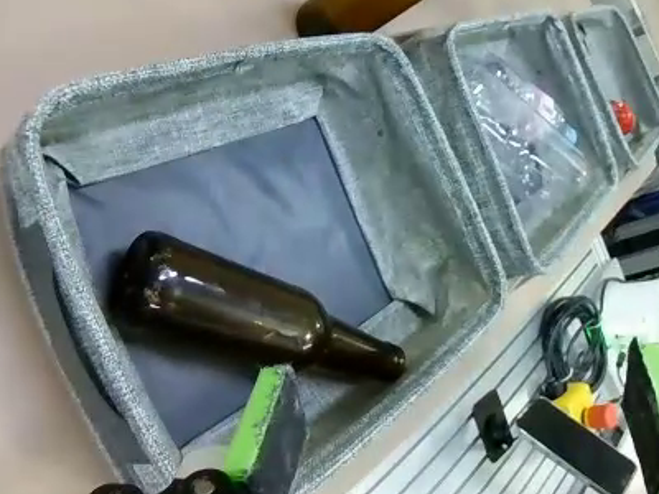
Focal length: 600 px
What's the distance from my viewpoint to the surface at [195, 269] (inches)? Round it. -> Roughly 12 in.
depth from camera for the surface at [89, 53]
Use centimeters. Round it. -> Roughly 35 cm.
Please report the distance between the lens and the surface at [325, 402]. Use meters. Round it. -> Roughly 0.39 m.
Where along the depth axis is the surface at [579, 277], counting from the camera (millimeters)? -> Roughly 970 mm.
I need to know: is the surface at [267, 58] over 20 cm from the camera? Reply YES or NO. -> YES.
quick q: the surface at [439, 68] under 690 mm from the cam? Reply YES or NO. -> YES.
